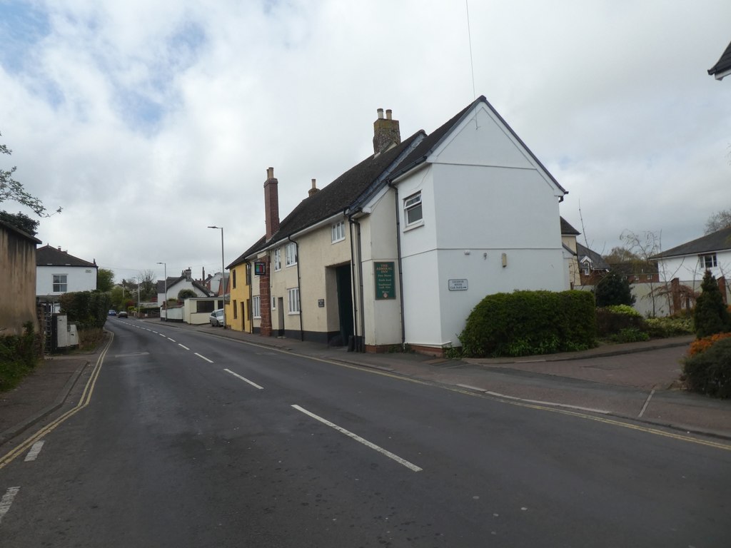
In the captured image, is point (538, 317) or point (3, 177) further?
point (3, 177)

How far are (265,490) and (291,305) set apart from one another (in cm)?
2344

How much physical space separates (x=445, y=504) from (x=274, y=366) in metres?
12.3

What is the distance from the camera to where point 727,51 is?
9.00 m

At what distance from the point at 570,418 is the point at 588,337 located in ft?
30.6

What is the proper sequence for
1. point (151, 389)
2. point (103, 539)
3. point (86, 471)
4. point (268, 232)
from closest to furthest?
point (103, 539)
point (86, 471)
point (151, 389)
point (268, 232)

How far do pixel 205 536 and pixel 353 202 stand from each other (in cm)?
1622

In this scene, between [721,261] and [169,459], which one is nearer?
[169,459]

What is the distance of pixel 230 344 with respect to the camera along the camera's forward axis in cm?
2745

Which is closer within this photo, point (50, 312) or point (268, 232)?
point (50, 312)

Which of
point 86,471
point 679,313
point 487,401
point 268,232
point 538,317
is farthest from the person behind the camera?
point 268,232

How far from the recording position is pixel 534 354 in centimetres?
1562

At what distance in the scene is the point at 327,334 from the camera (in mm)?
23672

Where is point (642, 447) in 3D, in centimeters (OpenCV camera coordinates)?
(335, 211, 635)

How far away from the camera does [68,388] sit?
13.1m

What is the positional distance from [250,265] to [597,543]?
34393mm

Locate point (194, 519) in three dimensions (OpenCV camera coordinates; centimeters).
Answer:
(-153, 220, 470)

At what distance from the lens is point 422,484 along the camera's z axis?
5320mm

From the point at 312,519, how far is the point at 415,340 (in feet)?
45.0

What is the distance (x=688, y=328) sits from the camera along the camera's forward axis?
19.4m

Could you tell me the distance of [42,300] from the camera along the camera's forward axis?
24.5 meters

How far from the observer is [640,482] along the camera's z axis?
516cm

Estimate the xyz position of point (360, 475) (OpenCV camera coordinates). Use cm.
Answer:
(-5, 218, 566)
